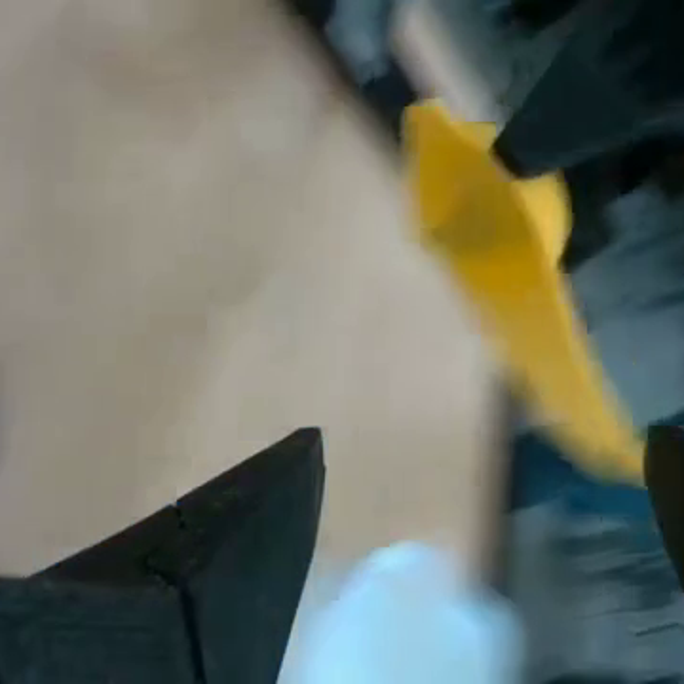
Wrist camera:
Query: To line the hand up with the yellow handle at 493,217, how far left or right, and how far up or down? [centimetres]
Result: Approximately 0.9 cm right and 2.9 cm up.
Query: What is the projected distance from the fingertips to the yellow handle at 493,217 along the approach direction? [centimetres]
Result: Roughly 7.7 cm.
